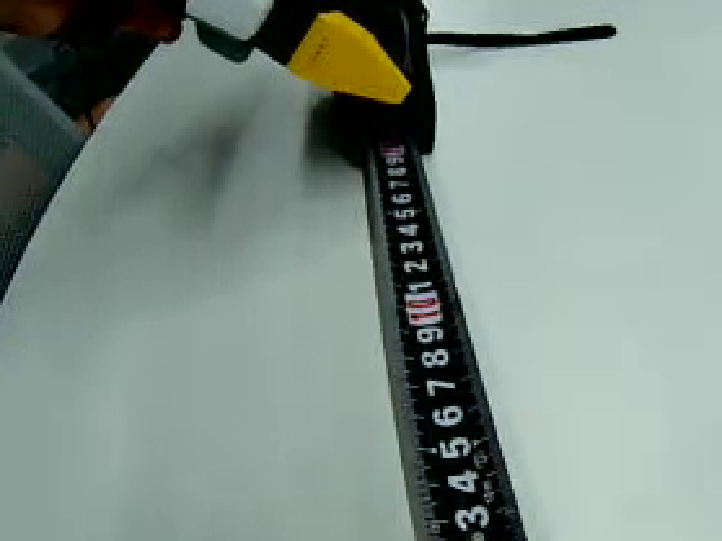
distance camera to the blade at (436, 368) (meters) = 0.152
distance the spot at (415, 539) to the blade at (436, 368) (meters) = 0.048
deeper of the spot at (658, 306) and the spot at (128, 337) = spot at (128, 337)
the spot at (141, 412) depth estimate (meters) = 0.187
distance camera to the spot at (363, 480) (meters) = 0.150
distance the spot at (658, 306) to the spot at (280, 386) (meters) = 0.132
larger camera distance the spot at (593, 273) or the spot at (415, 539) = spot at (593, 273)
